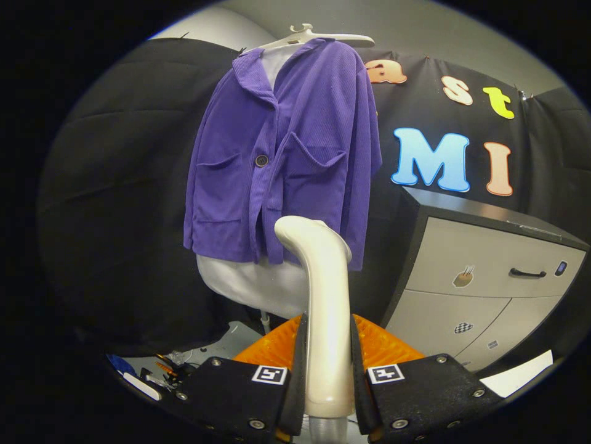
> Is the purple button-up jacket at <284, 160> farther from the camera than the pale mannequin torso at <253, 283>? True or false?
false
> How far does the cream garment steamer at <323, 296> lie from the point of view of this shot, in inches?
approx. 4.8 in
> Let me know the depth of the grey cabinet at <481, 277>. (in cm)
approx. 22.3 cm
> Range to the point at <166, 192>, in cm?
approx. 77.1 cm
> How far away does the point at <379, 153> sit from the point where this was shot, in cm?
approx. 33.7 cm
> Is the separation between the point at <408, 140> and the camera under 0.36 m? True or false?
false
